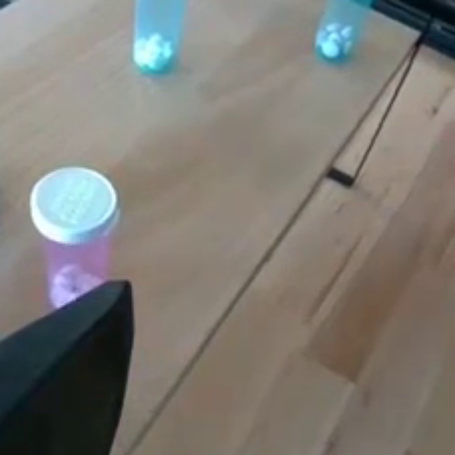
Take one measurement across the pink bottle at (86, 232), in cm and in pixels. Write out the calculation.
True size ≈ 2.1 cm
Endpoints: (45, 241), (113, 227)
Size in the image = √((113 − 45)² + (241 − 227)²) = 69 px
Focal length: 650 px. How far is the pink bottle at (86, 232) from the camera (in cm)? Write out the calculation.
Distance from the camera = focal length × true size / size in the image = 650 × 2.1 / 69 = 19.8 cm
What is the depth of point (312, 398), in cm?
39.9
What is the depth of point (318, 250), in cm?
47.1
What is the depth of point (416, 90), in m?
0.609
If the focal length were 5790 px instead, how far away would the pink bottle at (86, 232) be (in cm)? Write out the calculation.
Distance from the camera = focal length × true size / size in the image = 5790 × 2.1 / 69 = 176.2 cm
